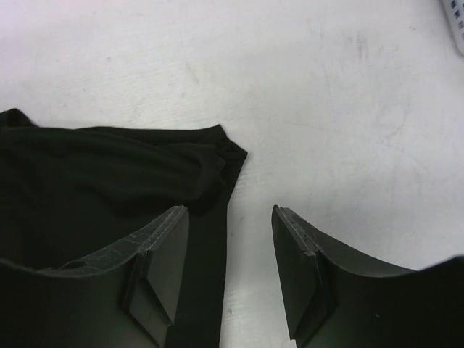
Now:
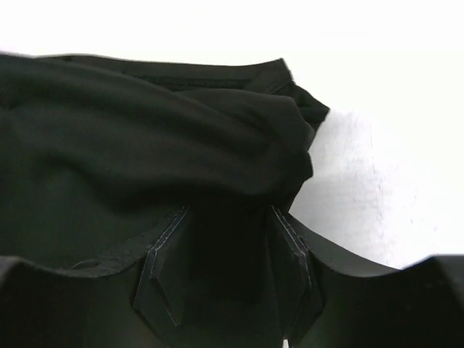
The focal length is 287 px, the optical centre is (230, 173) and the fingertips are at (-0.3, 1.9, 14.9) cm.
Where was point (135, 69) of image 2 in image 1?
[132, 133]
